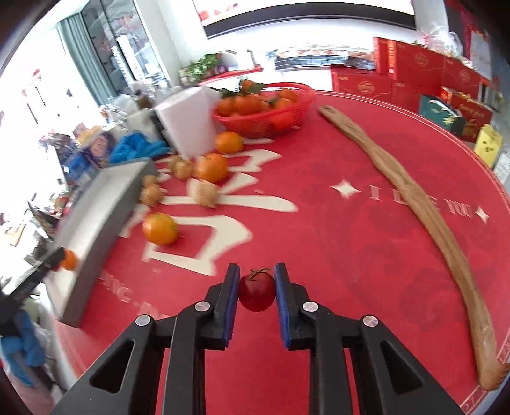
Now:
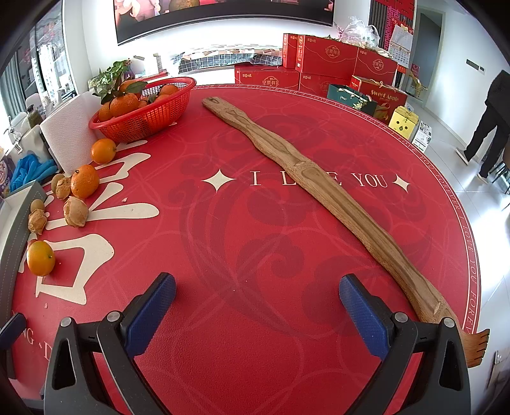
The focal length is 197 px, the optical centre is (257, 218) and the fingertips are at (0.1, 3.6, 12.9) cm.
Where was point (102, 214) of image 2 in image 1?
[233, 200]
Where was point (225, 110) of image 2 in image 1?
[342, 122]
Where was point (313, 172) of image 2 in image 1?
[418, 195]
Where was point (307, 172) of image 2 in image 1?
[413, 194]
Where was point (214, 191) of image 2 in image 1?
[340, 197]
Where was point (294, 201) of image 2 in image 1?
[402, 217]
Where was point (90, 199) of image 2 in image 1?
[218, 184]
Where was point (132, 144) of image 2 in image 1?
[256, 140]
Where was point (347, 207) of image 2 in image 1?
[441, 229]
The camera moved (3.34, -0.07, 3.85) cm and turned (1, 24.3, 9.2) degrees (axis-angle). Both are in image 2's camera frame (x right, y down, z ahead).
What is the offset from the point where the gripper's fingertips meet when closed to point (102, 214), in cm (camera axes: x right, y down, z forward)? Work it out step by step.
In image 1: (233, 200)
Lens distortion: too large to triangulate
Depth by eye ≈ 14.4 cm
Right of the camera ≈ -14.6 cm
Down from the camera ≈ -0.3 cm
From the fingertips = (right, down, depth) - fingertips = (-14.6, -0.3, 14.4) - (0.1, 3.6, 12.9) = (-14.7, -3.9, 1.5) cm
Between the fingers? no
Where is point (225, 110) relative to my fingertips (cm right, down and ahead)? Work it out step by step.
In image 1: (342, 122)
Lens distortion: too large to triangulate
Depth by eye ≈ 23.7 cm
Right of the camera ≈ -4.3 cm
Down from the camera ≈ -14.6 cm
From the fingertips = (right, down, depth) - fingertips = (-4.3, -14.6, 23.7) - (0.1, 3.6, 12.9) = (-4.4, -18.2, 10.8) cm
Between the fingers? no
